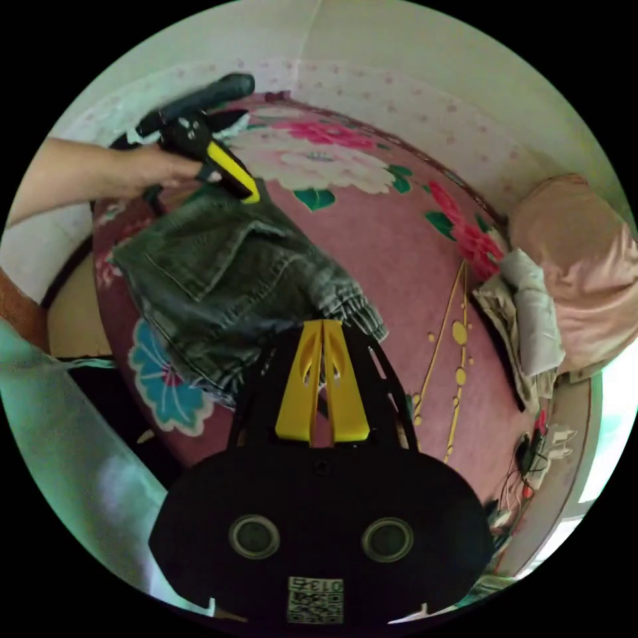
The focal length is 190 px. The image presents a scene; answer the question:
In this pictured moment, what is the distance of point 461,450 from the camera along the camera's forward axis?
296 mm

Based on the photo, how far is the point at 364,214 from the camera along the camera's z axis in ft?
1.565

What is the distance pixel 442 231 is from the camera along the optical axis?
22.36 inches

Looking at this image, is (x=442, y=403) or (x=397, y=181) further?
(x=397, y=181)

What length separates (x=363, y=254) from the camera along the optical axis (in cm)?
41.3

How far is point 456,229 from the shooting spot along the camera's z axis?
61.6 cm

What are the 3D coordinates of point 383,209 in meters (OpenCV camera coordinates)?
(0.203, -0.372, 0.514)

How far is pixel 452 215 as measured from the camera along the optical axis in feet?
2.176

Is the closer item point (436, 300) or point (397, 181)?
point (436, 300)

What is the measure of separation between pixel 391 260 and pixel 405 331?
187 millimetres

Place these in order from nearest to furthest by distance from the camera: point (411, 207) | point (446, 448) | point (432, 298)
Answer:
1. point (446, 448)
2. point (432, 298)
3. point (411, 207)

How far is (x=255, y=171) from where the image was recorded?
45.6 centimetres

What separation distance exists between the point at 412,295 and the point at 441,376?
19.8cm

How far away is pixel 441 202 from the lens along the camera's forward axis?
27.04 inches

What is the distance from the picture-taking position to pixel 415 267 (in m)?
0.446

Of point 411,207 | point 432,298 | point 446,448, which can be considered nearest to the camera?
point 446,448

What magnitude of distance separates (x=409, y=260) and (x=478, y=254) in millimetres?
486

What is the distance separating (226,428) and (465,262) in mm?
834

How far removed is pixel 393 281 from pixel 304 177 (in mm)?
444

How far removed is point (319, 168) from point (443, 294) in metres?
0.595

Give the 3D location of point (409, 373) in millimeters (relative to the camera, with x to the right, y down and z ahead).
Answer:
(177, 97, 335)

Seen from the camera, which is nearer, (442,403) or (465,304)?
(442,403)

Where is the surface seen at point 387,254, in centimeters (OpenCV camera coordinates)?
(17.2, -17.6, 43.5)
